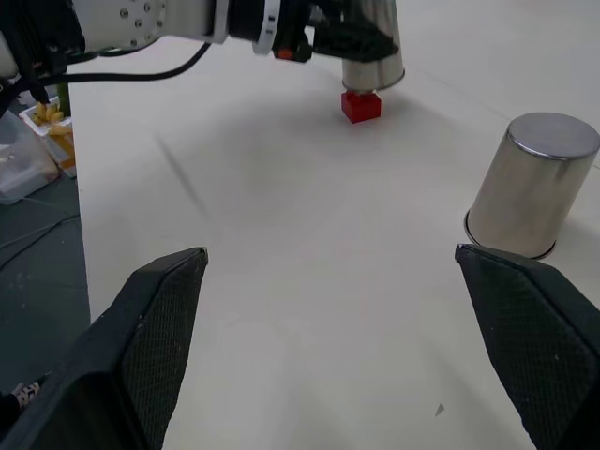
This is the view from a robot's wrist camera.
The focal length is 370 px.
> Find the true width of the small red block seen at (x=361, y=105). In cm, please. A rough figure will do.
About 3 cm.
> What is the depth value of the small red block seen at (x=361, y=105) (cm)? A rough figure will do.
Its depth is about 36 cm.
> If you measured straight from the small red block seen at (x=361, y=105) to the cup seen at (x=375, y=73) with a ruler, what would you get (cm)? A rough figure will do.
Just about 3 cm.
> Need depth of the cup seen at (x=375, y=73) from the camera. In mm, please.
Close to 344 mm.
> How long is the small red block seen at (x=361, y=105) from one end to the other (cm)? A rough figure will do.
Roughly 4 cm.
